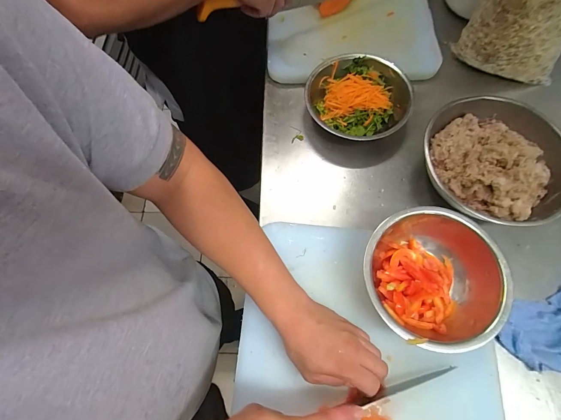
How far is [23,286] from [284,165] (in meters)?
0.418

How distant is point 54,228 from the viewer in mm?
192

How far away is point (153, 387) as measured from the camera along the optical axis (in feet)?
0.964

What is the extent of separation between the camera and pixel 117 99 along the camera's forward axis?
24.4 centimetres

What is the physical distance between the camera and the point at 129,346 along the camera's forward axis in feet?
0.833

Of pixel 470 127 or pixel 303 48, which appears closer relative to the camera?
pixel 470 127

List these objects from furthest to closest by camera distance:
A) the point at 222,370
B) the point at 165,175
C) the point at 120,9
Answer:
the point at 222,370 > the point at 120,9 > the point at 165,175

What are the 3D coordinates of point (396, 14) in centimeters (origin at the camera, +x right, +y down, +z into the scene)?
(24.4, -41.1, 63.4)

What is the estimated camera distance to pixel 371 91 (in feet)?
1.746

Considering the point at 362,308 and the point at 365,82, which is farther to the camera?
the point at 365,82

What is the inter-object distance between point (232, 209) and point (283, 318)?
0.146m

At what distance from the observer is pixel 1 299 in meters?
0.169

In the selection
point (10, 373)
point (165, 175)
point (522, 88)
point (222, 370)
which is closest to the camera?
point (10, 373)

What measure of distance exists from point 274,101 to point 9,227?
507mm

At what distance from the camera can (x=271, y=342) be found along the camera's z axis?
414 mm

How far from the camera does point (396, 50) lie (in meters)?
0.606

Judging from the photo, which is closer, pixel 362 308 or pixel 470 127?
pixel 362 308

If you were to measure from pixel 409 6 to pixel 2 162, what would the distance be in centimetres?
74.7

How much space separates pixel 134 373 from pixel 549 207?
22.46 inches

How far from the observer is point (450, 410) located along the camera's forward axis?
0.381 m

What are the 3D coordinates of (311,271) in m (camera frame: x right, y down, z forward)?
(0.046, 0.091, 0.448)

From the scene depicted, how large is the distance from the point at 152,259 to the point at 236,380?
19.3 cm

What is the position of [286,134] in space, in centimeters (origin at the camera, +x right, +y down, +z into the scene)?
(1.1, -14.2, 56.7)
